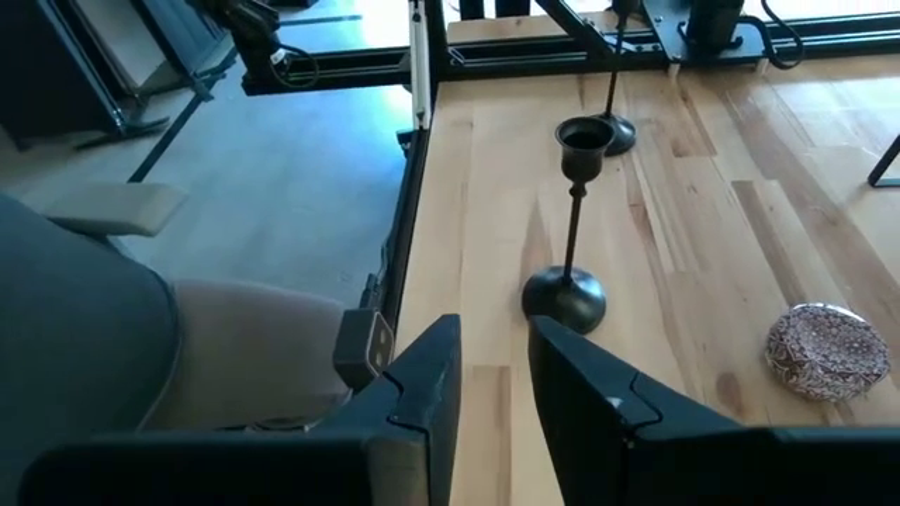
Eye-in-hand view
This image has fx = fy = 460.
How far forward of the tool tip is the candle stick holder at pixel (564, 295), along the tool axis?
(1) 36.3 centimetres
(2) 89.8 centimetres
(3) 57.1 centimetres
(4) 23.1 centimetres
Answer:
(4) 23.1 centimetres
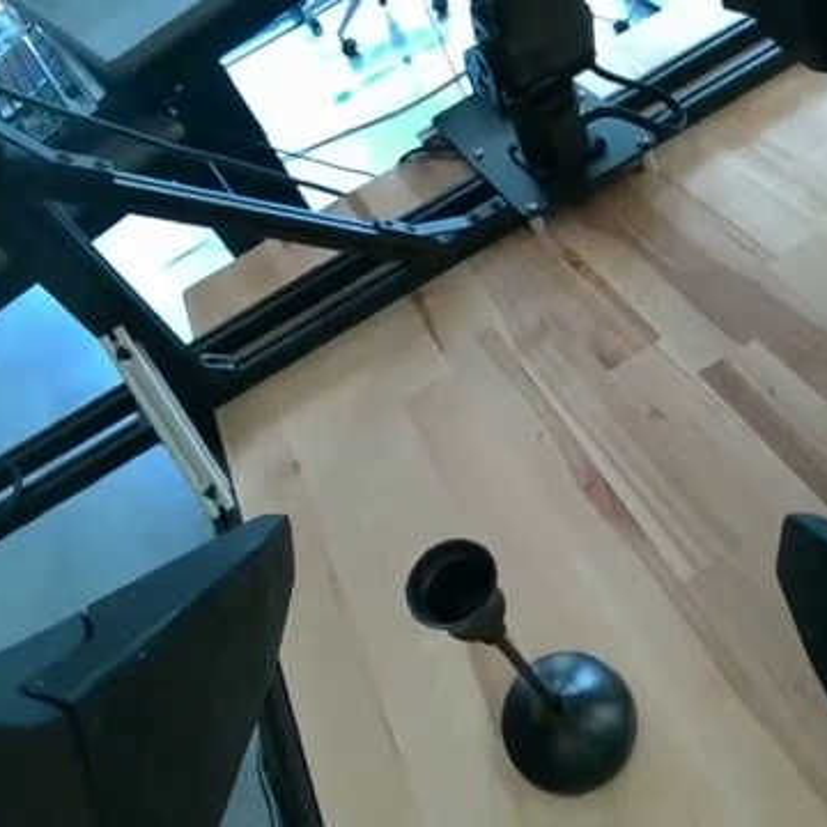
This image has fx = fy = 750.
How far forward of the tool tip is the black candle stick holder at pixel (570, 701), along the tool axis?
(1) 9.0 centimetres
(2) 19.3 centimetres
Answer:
(2) 19.3 centimetres
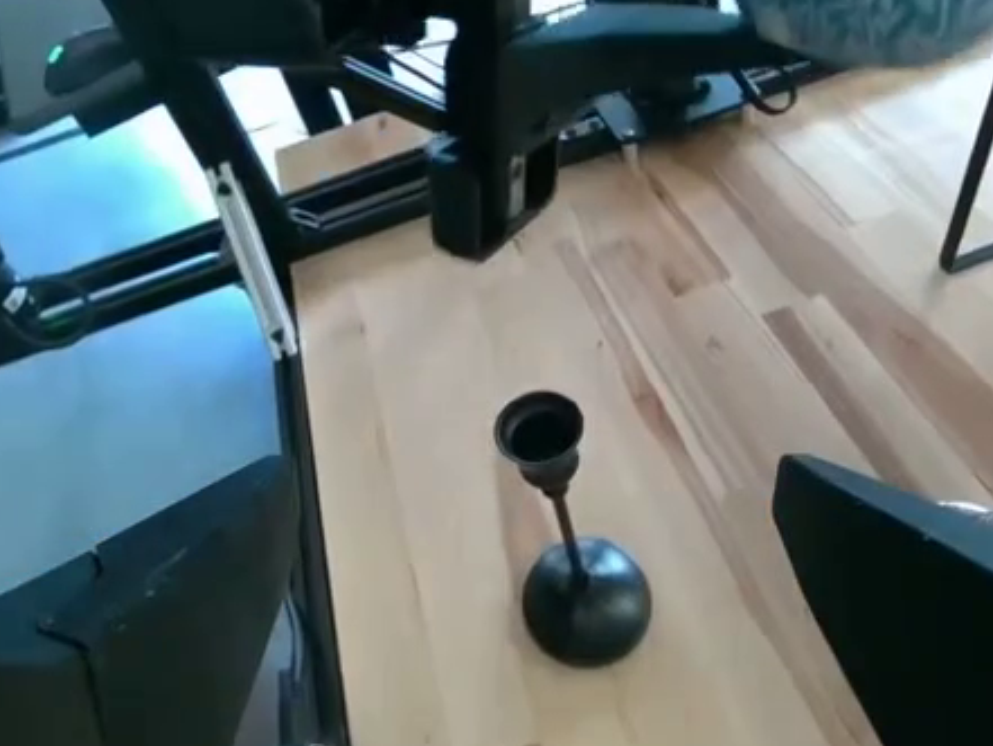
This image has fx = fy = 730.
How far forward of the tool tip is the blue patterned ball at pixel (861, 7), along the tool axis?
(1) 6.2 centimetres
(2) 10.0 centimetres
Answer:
(1) 6.2 centimetres
